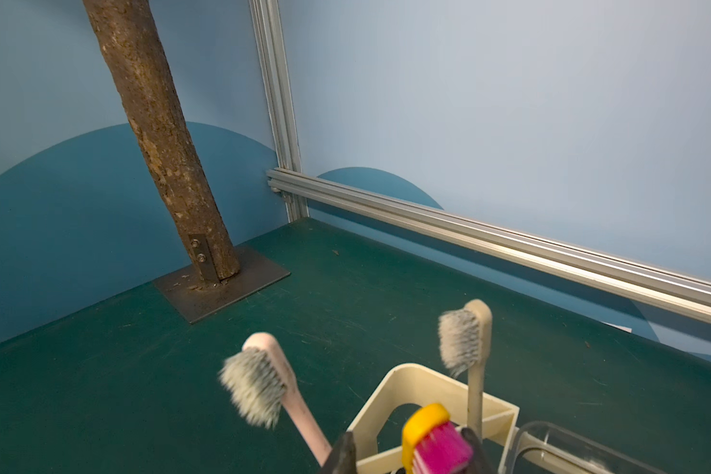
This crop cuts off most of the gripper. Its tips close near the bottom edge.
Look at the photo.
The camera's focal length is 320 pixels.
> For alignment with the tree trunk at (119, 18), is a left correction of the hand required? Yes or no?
yes
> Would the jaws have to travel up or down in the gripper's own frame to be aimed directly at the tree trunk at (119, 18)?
You'd move up.
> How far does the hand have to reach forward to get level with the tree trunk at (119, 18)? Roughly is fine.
31 cm ahead.
